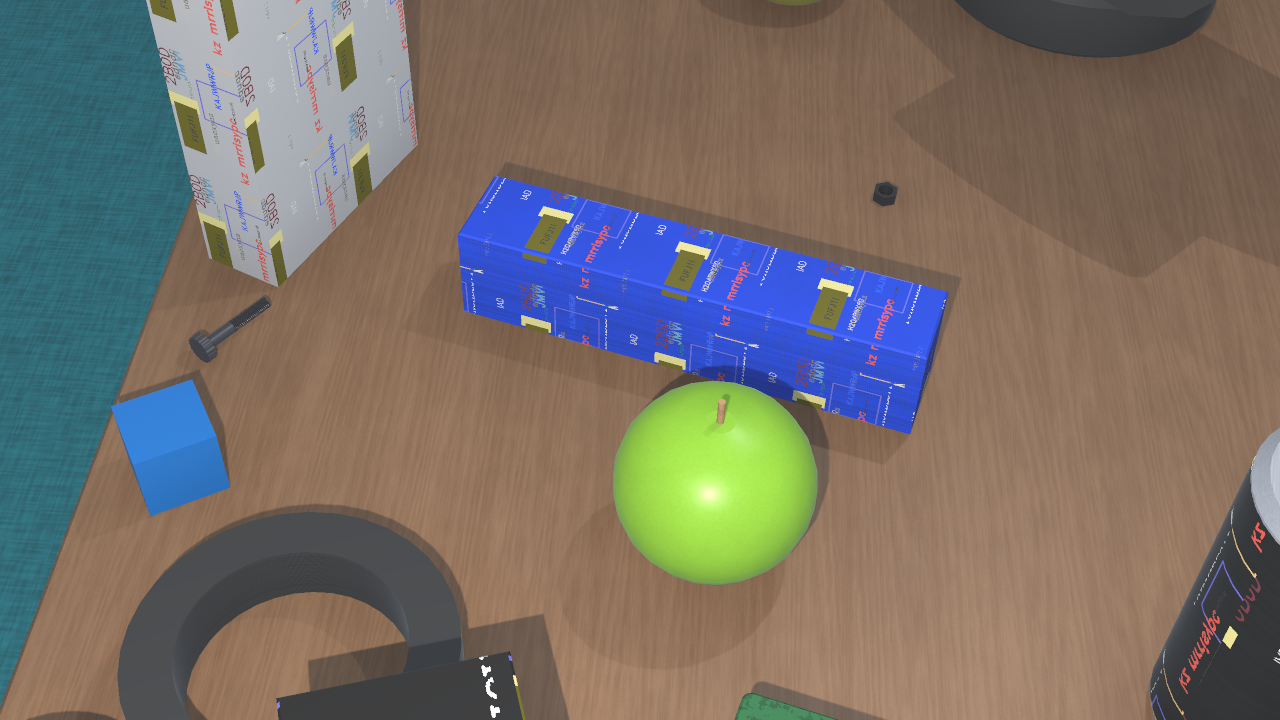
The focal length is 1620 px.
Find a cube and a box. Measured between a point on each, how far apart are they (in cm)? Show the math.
Cube: at (171, 447), depth ≈ 57.3 cm
Box: at (701, 302), depth ≈ 61.0 cm
Gap across the image ≈ 19.6 cm
Depth gap = 61.0 - 57.3 = 3.7 cm
Straight-line distance = sqrt(gap across the image^2 + depth gap^2) = sqrt(19.6^2 + 3.7^2) = 19.9 cm
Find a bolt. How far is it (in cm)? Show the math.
Pixel: (209, 342)
Opposite edges: (195, 353), (266, 300)
Apparent span = sqrt((266 - 195)^2 + (353 - 300)^2) = 89 px
Actual span ≈ 3.7 cm
Distance from the camera = focal length * actual span / apparent span = 1620 * 3.7 / 89 = 67.3 cm
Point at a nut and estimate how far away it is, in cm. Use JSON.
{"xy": [885, 190], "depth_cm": 71.5}
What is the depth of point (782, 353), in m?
0.61
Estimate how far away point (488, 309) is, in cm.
65.5
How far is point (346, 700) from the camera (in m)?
0.44
